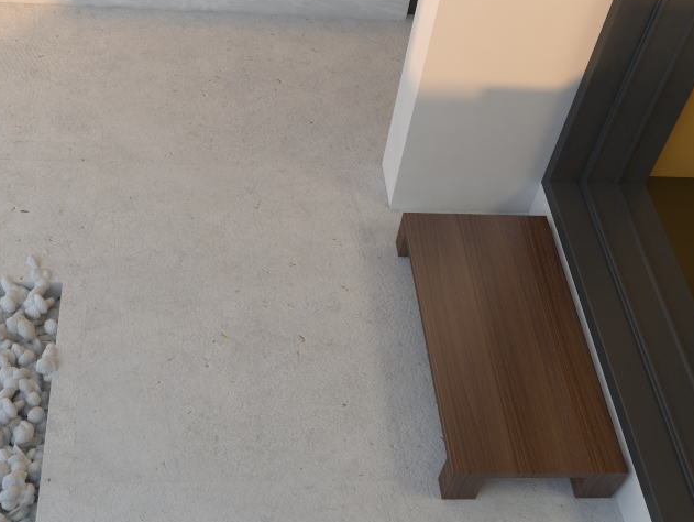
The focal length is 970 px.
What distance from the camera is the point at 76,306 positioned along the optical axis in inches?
83.0

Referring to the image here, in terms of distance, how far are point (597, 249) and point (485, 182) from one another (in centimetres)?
33

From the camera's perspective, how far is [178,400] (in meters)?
1.98

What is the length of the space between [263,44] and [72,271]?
1.01 m

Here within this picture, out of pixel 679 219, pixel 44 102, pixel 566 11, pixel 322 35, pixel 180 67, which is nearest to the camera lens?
pixel 566 11

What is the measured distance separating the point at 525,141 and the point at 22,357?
1248 mm

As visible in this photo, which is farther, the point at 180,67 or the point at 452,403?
the point at 180,67

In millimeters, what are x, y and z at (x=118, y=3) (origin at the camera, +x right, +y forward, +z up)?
(-675, 2878, 755)

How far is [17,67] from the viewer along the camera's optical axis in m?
2.64

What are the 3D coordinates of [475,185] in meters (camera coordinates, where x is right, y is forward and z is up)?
(0.31, 2.43, 0.18)

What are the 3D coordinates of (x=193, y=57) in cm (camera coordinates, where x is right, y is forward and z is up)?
(-44, 277, 57)

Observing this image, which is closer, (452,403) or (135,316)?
(452,403)

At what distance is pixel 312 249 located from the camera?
232cm

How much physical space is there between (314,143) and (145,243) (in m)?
0.57

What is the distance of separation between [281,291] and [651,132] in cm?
93

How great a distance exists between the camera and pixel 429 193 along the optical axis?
2431mm

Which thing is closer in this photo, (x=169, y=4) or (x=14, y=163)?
(x=14, y=163)

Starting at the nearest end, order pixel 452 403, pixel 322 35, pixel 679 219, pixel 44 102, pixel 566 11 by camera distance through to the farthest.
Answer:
pixel 452 403, pixel 566 11, pixel 679 219, pixel 44 102, pixel 322 35

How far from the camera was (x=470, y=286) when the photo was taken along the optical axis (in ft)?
7.12

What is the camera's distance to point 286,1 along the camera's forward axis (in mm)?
2937

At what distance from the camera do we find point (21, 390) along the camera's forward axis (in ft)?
6.40

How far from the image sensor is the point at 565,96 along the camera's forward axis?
2252 millimetres

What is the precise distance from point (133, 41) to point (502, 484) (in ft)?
5.38
